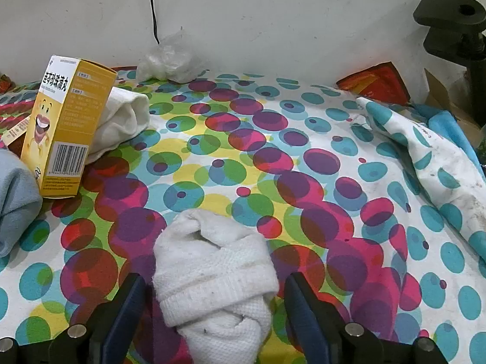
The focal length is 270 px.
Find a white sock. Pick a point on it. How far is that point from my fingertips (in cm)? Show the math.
Where the fingertips would meet: pixel (216, 282), depth ≈ 12.9 cm
White sock: pixel (215, 288), depth ≈ 9.0 cm
Forward = object depth - fingertip depth = 9.0 - 12.9 = -3.9 cm
Right of the fingertips ≈ -0.1 cm
Down from the fingertips ≈ -0.9 cm
Total distance = sqrt(forward^2 + right^2 + down^2) = sqrt((-3.9)^2 + (-0.1)^2 + (-0.9)^2) = 4.0 cm
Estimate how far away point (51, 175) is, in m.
0.14
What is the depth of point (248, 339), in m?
0.09
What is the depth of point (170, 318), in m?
0.09
